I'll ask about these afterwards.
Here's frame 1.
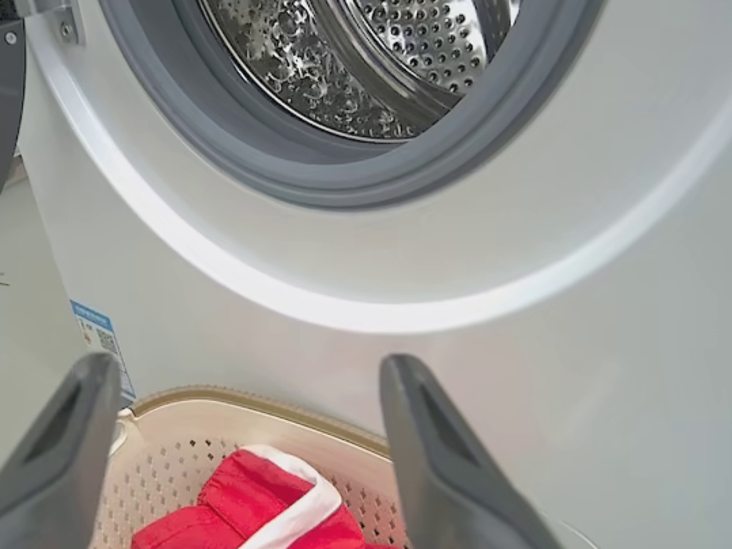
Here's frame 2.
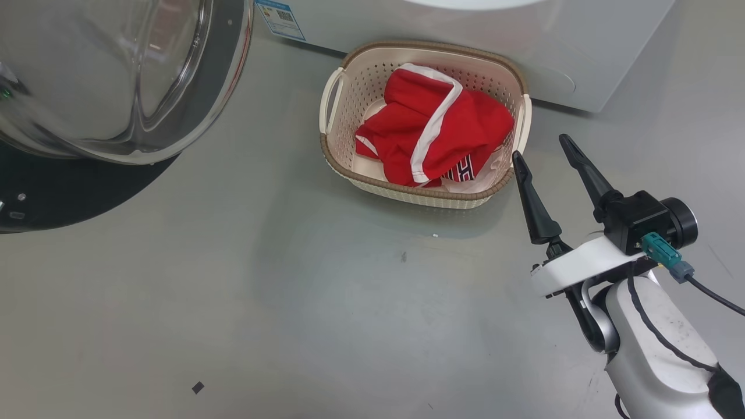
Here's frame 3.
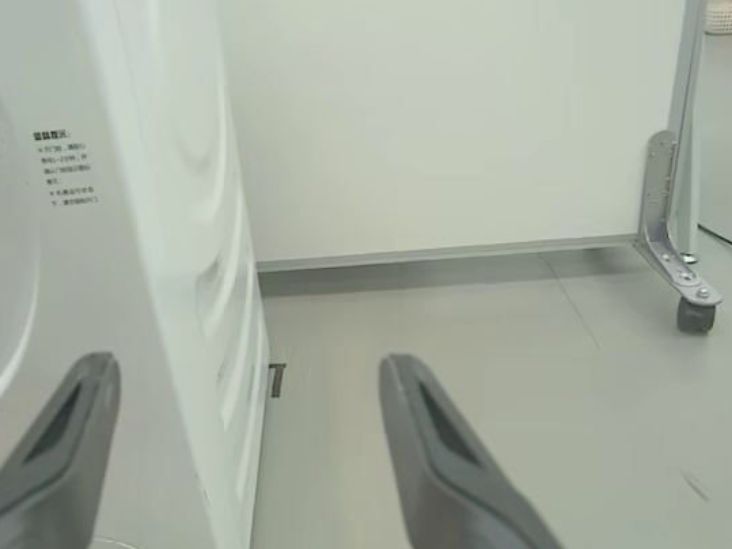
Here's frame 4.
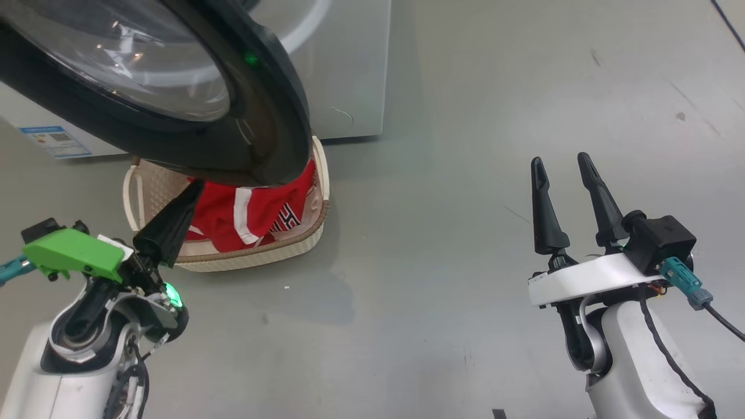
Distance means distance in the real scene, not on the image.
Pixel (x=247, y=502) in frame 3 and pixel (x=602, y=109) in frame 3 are 705 mm apart.
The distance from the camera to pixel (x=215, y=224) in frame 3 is 579 mm.
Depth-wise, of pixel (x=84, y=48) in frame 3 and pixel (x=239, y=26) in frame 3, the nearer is pixel (x=84, y=48) in frame 3.
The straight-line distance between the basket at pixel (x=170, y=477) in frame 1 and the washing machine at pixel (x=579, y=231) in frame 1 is 356 mm.
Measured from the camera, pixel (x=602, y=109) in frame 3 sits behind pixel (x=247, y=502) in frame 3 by 367 mm.
